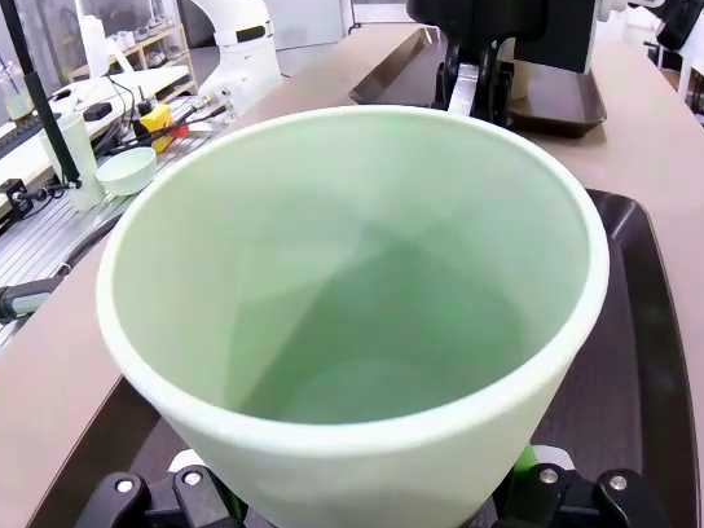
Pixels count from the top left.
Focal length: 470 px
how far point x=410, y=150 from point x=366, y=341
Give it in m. About 0.062 metres.
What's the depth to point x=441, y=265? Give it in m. Around 0.124 metres.
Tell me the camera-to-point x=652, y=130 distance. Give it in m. Depth: 0.457 metres.
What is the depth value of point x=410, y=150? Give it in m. I'd estimate 0.113 metres.
